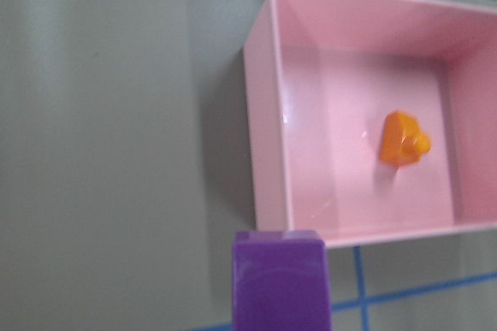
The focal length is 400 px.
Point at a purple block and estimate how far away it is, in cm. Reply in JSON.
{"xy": [281, 298], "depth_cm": 12.1}
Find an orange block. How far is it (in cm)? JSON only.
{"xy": [405, 142], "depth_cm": 46.6}
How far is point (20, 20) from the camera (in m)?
0.373
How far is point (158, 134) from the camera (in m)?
0.407
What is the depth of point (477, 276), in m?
0.534
